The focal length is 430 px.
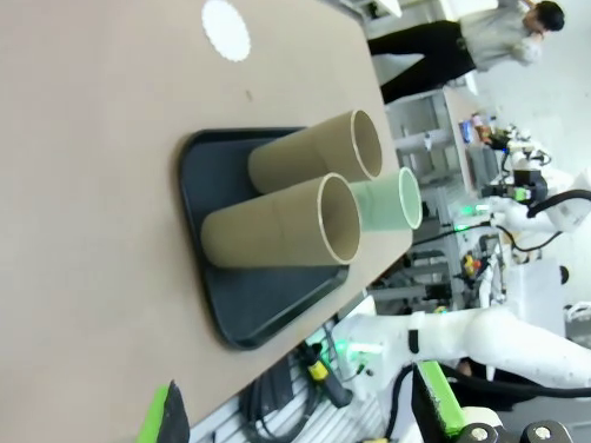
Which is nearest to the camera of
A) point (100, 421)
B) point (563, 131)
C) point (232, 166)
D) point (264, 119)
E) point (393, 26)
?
point (100, 421)

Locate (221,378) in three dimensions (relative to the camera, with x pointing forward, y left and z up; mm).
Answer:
(459, 82, -178)

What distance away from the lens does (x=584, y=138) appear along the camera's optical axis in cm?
406.3

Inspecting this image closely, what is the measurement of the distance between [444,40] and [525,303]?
5.247 ft

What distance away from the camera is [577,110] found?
4.040m

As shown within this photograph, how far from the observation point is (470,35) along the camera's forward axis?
220.7 cm

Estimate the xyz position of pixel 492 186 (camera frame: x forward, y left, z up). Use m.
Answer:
(0.917, -0.454, 0.079)

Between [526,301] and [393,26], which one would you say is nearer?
[526,301]

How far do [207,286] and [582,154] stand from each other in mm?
5050

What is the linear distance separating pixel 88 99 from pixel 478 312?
0.849 m

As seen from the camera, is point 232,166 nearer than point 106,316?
No

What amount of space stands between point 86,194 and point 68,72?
0.392 ft

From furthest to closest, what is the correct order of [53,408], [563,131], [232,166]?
1. [563,131]
2. [232,166]
3. [53,408]

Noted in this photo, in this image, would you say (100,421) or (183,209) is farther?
(183,209)

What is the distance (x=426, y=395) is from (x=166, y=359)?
346mm

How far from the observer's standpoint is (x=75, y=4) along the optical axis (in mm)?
357

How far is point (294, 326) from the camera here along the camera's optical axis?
23.00 inches

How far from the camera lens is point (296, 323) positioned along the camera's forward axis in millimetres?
589

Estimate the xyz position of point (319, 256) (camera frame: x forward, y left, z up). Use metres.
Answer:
(0.386, -0.022, -0.031)

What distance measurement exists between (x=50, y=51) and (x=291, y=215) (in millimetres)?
276

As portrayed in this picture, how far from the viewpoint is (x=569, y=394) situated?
695mm

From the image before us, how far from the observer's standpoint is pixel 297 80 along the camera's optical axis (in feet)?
2.318

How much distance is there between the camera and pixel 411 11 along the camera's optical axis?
3647 millimetres
